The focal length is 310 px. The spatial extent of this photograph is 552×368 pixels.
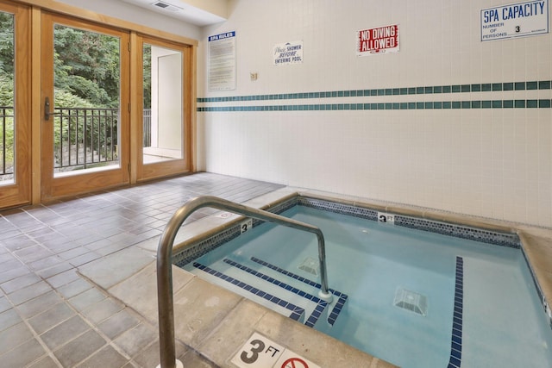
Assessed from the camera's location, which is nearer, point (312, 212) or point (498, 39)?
point (498, 39)

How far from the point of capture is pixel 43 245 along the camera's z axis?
7.04ft

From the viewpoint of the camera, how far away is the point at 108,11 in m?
3.56

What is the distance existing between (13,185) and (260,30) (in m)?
3.31

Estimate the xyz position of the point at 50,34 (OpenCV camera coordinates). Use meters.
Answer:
(-2.28, -1.51, 3.15)

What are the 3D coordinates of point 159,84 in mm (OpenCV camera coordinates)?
(-1956, -1660, 5207)

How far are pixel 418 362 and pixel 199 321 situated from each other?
1044mm

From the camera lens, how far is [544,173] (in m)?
2.64

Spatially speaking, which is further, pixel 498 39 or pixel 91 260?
pixel 498 39

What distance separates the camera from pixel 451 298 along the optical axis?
6.40 ft

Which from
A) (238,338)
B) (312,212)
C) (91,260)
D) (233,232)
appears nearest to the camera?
(238,338)

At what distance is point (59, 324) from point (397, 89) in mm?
3292

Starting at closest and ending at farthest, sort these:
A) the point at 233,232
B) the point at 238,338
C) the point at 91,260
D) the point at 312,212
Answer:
the point at 238,338, the point at 91,260, the point at 233,232, the point at 312,212

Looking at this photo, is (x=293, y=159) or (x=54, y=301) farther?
(x=293, y=159)

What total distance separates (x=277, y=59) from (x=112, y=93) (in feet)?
6.93

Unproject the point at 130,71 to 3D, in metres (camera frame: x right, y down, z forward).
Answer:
(-1.82, -1.40, 3.89)

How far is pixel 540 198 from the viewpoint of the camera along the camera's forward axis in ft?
8.77

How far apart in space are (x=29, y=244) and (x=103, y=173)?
1.75 meters

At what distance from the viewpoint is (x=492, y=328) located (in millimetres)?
1652

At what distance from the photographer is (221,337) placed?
131cm

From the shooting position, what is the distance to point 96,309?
4.80 feet

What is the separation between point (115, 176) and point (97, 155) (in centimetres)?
35

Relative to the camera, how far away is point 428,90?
306 cm
